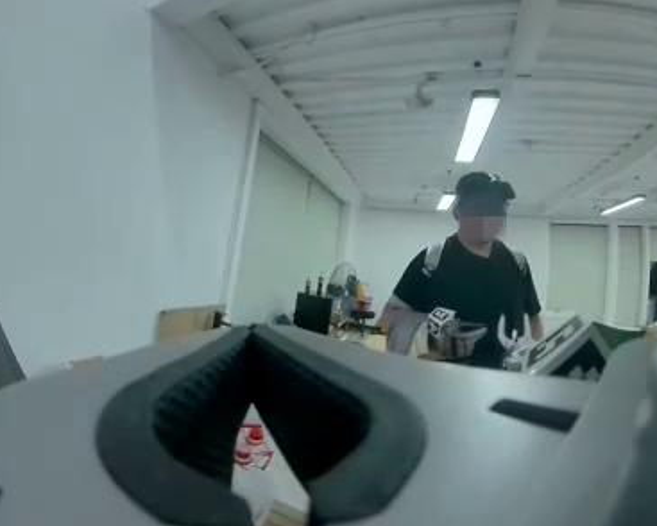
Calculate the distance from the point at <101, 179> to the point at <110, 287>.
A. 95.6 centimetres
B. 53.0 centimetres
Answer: B
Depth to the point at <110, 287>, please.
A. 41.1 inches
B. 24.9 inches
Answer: A
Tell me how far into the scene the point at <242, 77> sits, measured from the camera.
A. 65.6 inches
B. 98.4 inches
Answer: A
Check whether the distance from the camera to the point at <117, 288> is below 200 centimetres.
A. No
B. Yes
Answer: B
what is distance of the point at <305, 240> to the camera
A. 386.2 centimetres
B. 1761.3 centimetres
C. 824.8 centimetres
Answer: A
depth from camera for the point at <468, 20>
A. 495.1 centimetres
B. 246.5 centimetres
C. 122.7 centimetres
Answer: C
